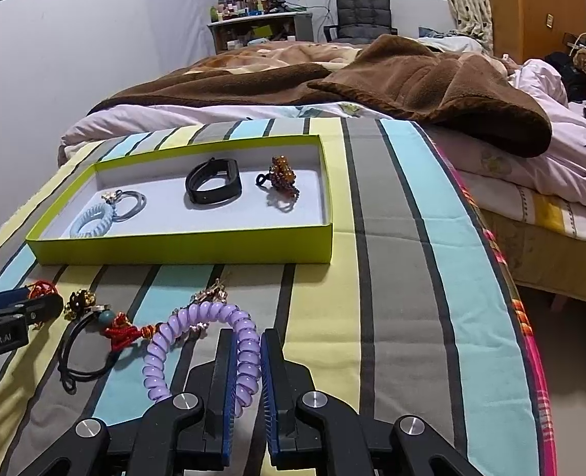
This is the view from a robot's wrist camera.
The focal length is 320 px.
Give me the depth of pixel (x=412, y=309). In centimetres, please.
18.3 centimetres.
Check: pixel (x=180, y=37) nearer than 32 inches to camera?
Nope.
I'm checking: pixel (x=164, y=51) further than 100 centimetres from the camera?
Yep.
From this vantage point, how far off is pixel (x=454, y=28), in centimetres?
184.6 centimetres.
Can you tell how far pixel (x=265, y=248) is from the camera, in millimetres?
213 millimetres.
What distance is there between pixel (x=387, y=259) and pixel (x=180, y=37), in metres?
2.303 metres.
